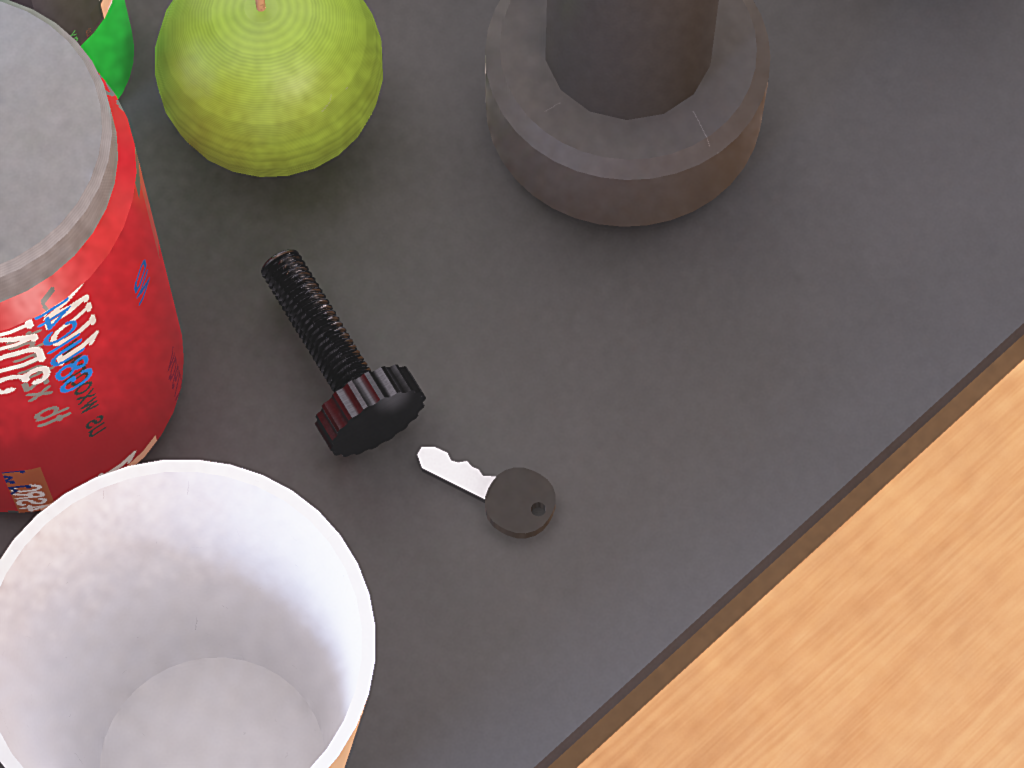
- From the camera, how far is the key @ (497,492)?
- 73.9 cm.
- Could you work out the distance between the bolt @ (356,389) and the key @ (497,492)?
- 4.8 cm.
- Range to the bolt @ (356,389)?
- 72.4 cm.
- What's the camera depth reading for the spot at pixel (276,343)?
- 76.1 cm.
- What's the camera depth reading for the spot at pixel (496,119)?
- 76.6 cm.
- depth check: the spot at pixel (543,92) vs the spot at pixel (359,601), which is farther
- The spot at pixel (543,92).
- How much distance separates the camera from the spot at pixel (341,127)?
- 75.0 cm.
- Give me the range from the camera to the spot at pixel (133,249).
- 66.3 cm.
